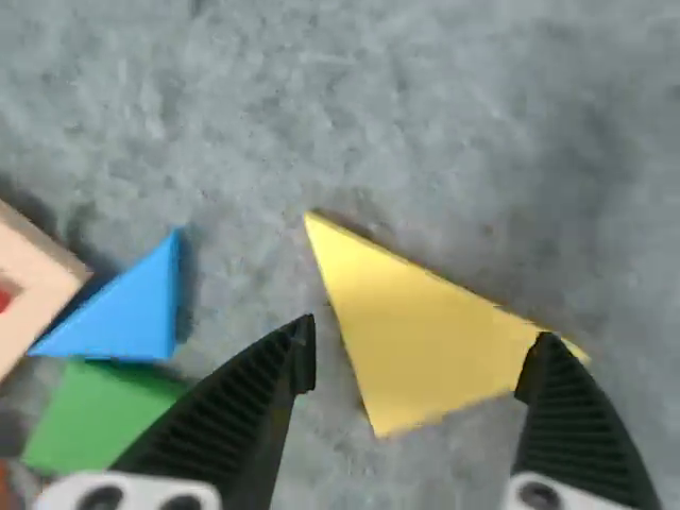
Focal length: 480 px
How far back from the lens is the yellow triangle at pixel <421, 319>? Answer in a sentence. The distance from the camera to the yellow triangle at pixel <421, 319> is 13.2 centimetres.
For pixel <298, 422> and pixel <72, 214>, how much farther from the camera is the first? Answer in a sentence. Seen from the camera, pixel <298, 422> lies further off than pixel <72, 214> by about 2.5 centimetres.
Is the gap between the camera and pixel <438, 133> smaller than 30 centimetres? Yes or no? yes
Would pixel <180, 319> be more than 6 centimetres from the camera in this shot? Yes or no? yes
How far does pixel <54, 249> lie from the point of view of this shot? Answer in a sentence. From the viewpoint of this photo, pixel <54, 249> is 11.8 centimetres away.
